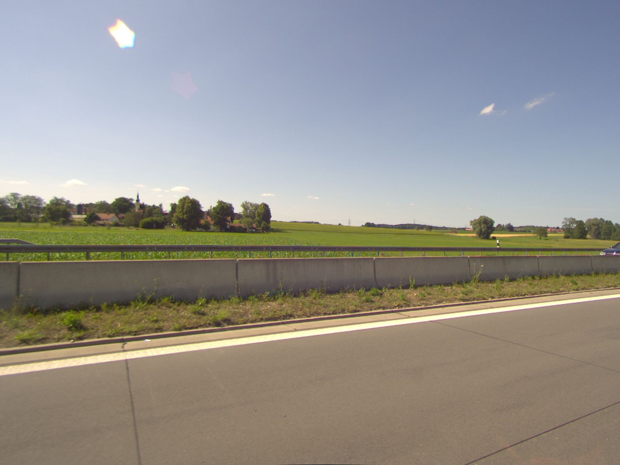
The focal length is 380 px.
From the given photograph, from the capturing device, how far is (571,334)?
5766mm

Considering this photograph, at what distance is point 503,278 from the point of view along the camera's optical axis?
11.3 m

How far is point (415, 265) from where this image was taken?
10189mm

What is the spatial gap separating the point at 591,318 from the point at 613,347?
216cm

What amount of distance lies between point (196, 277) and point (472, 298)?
21.0ft

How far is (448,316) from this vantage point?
7.23m

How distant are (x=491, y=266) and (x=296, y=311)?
752 cm

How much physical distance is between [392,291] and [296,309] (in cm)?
273

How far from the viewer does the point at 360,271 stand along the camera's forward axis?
367 inches

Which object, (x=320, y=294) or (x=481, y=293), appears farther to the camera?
(x=481, y=293)

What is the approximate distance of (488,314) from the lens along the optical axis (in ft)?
24.5

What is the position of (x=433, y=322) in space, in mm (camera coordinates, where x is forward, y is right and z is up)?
(6575, 2170, -1511)

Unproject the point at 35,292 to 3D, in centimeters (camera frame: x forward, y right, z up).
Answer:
(631, -439, -93)

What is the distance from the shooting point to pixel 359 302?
25.7 ft

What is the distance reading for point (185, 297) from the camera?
23.6 feet

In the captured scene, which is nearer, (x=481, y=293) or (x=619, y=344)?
(x=619, y=344)

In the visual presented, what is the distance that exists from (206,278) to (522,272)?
10.1 m

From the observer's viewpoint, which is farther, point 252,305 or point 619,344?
point 252,305

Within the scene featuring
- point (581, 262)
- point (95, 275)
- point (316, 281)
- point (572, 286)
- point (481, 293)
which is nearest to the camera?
point (95, 275)

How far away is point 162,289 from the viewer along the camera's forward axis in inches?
282

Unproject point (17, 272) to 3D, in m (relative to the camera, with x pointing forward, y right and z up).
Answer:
(6.24, -4.62, -0.61)

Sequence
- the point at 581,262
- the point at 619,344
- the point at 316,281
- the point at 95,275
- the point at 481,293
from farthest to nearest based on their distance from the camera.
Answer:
the point at 581,262
the point at 481,293
the point at 316,281
the point at 95,275
the point at 619,344

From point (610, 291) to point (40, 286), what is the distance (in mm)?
13638
